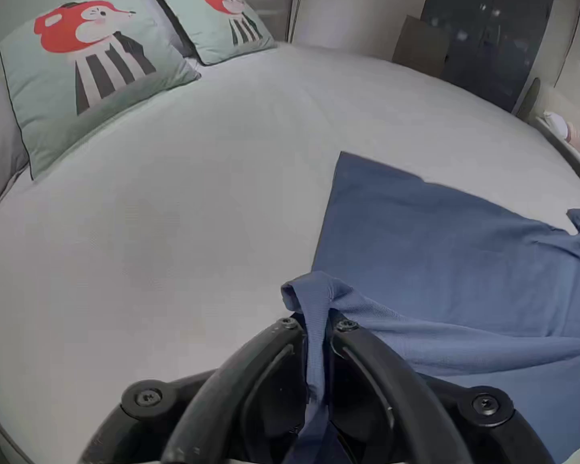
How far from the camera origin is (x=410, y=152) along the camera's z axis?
0.877ft

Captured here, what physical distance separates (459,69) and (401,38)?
1.166 m

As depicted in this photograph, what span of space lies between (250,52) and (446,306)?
878 millimetres

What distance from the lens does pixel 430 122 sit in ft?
1.142

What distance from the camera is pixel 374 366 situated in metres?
0.064

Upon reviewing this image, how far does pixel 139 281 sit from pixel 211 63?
25.68 inches

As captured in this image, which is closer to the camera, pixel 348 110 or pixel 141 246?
pixel 141 246

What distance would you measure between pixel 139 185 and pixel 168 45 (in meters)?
0.393

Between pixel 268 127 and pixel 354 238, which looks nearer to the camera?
pixel 354 238

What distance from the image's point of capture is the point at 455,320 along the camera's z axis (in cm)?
13.4

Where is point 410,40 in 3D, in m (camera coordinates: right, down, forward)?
(0.810, -1.365, 1.070)

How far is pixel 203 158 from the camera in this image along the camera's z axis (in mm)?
239

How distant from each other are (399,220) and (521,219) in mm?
192

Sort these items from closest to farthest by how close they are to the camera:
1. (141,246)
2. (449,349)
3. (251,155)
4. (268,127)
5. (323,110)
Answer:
1. (449,349)
2. (141,246)
3. (251,155)
4. (268,127)
5. (323,110)

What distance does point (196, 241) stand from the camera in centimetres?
17.4

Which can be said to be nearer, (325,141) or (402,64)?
(325,141)

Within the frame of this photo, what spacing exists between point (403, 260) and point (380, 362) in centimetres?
11.8

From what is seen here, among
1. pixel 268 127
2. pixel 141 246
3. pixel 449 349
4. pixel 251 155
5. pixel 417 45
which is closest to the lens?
pixel 449 349

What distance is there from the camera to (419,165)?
0.819 feet

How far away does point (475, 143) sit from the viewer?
0.321m

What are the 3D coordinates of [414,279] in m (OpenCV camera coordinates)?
(0.094, 0.038, 0.155)

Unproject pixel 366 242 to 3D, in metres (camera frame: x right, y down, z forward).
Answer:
(0.060, 0.009, 0.175)

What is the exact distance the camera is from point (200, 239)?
17.5cm
